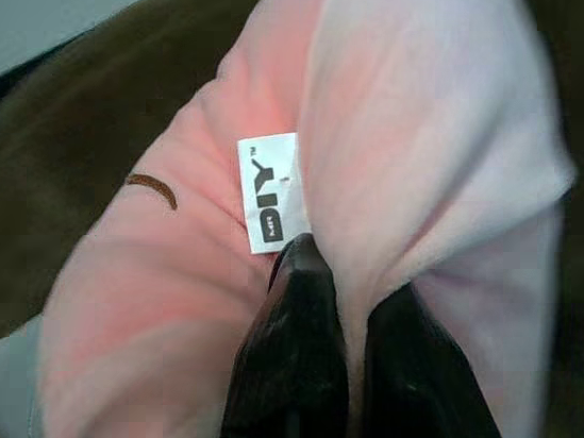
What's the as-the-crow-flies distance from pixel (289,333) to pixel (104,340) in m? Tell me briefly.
Roughly 0.047 m in a straight line.

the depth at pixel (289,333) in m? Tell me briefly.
The camera is 0.064 m from pixel (289,333).

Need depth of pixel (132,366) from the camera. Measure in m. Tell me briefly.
Somewhere near 0.083 m.

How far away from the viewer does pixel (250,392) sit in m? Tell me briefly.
Roughly 0.063 m from the viewpoint.

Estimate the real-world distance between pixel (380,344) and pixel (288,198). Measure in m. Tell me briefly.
Close to 0.051 m.

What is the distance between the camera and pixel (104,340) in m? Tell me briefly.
Around 0.090 m.

